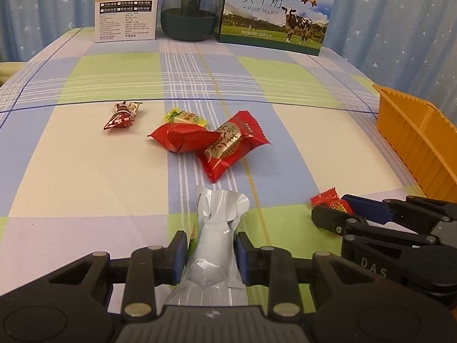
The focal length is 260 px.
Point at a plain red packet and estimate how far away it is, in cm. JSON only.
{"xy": [182, 139], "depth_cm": 21.7}
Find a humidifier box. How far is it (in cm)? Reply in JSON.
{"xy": [127, 1], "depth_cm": 41.1}
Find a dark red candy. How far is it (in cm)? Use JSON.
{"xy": [123, 115], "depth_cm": 25.8}
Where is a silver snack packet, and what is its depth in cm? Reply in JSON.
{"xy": [219, 232], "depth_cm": 14.7}
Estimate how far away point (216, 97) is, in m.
0.335
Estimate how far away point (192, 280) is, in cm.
12.2
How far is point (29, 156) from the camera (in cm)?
21.8
